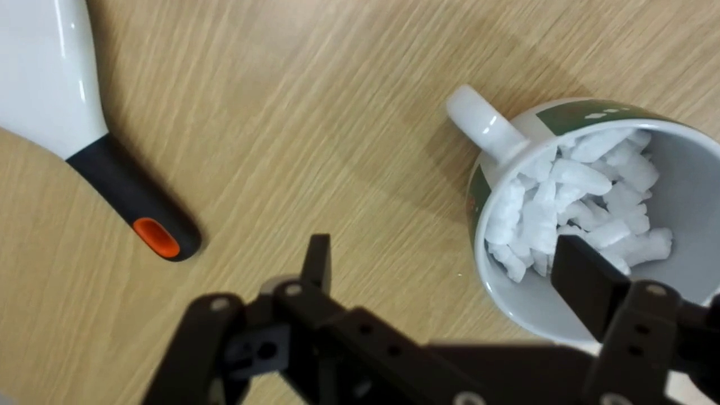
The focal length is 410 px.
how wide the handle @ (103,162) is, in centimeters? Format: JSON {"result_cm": 3.2}
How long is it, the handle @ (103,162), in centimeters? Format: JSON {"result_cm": 9.8}
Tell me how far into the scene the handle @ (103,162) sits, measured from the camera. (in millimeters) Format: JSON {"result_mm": 268}
